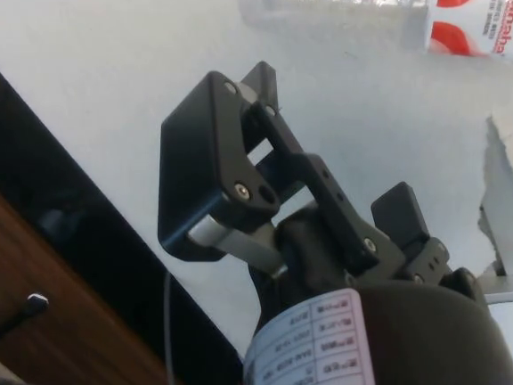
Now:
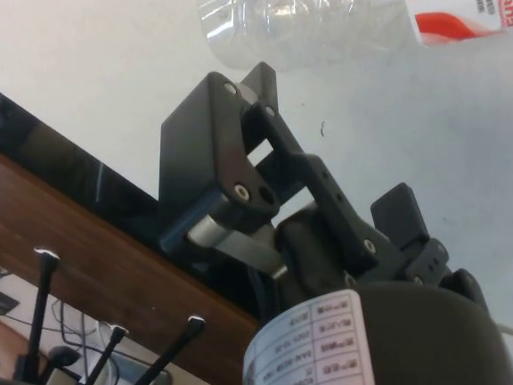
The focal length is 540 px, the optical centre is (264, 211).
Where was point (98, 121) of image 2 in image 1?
[37, 48]
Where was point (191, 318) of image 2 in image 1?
[32, 296]
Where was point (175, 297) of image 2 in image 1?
[23, 269]
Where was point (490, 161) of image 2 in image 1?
[408, 177]
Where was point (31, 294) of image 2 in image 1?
out of view
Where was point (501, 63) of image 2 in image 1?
[449, 93]
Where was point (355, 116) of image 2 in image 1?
[312, 109]
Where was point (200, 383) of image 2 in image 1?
[7, 378]
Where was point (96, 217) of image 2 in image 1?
out of view
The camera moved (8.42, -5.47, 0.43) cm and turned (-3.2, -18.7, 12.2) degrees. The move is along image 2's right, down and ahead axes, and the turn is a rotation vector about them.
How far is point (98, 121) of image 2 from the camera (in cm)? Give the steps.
Same point in image 1: (37, 48)
Lens distortion: small
Without the rotation = (37, 48) rotated by (3.2, 18.7, -12.2) degrees = (193, 60)
Shift in x = 193 - 98 = 95 px
Pixels from centre = 193 - 264 = -71 px
Depth = (focal length * move right - pixels from centre * move ahead) / shift = (540 * 8.42 - (-71) * 0.43) / 95 = (4546.8 - (-30.53)) / 95 = 4577.33 / 95 = 48.2 cm
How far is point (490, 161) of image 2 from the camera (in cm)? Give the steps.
Same point in image 1: (408, 177)
Lens distortion: small
Without the rotation = (408, 177) rotated by (3.2, 18.7, -12.2) degrees = (607, 83)
Shift in x = 607 - 490 = 117 px
Pixels from centre = 607 - 264 = 343 px
Depth = (focal length * move right - pixels from centre * move ahead) / shift = (540 * 8.42 - 343 * 0.43) / 117 = (4546.8 - 147.49) / 117 = 4399.31 / 117 = 37.6 cm
